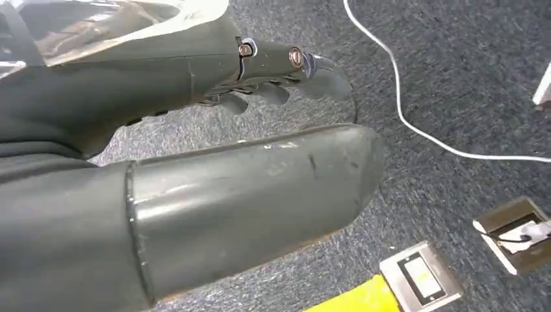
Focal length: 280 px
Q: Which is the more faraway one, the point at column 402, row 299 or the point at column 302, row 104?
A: The point at column 302, row 104
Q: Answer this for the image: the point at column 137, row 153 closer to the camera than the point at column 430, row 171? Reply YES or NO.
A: NO
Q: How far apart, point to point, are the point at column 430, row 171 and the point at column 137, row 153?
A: 82.8 centimetres
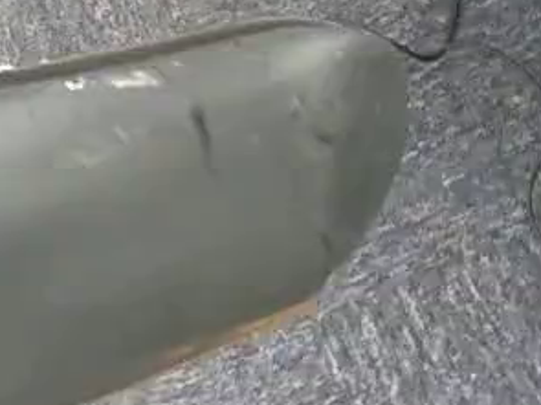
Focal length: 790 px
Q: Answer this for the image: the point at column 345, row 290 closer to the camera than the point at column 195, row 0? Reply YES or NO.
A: YES
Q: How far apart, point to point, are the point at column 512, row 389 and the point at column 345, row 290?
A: 12.9 centimetres
